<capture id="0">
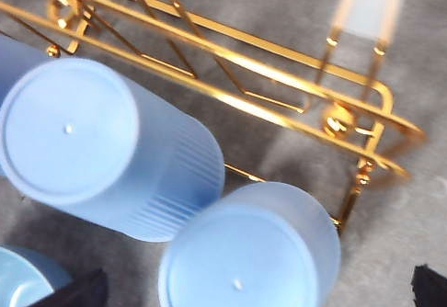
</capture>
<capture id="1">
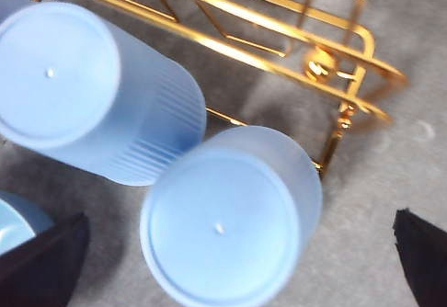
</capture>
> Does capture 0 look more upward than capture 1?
yes
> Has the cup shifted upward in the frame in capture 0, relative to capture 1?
no
